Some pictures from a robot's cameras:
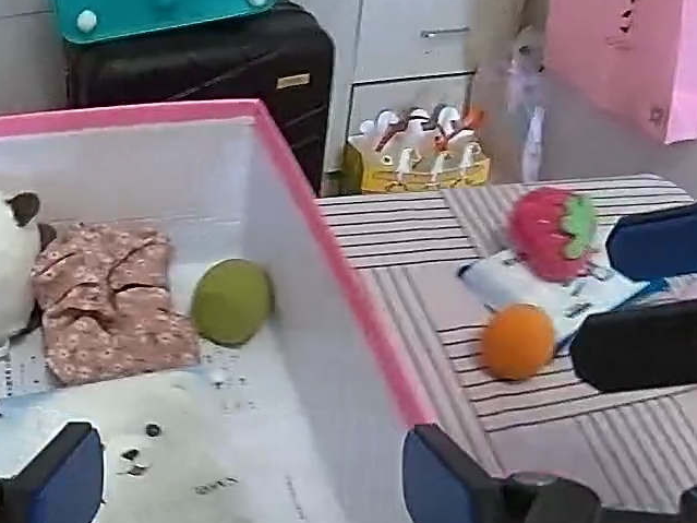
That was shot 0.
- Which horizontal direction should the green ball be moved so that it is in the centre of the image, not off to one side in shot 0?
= right
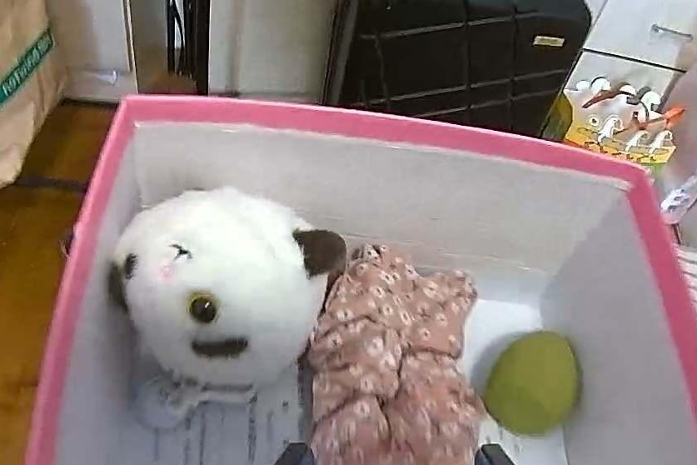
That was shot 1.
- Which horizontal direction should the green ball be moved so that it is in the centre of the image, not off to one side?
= left
